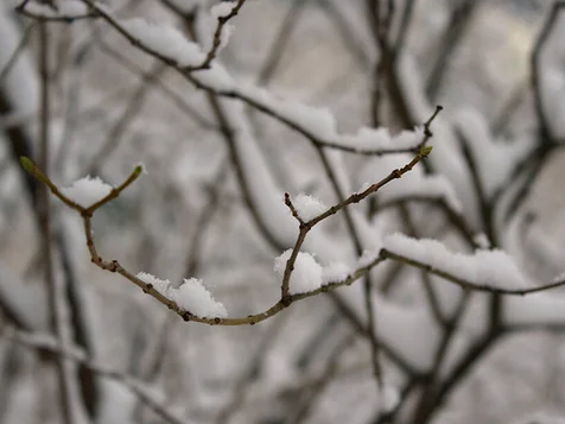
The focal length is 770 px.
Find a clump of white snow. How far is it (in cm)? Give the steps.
Position in the image: (461, 263)
Opposite edges: (385, 241), (526, 279)
Apparent size = √((526 − 385)² + (279 − 241)²) = 146 px
Actual size ≈ 6.0 cm
Distance = focal length × actual size / apparent size = 770 × 6.0 / 146 = 31.6 cm
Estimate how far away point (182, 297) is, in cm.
24.5
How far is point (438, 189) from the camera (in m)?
0.419
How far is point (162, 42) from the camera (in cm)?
31.9
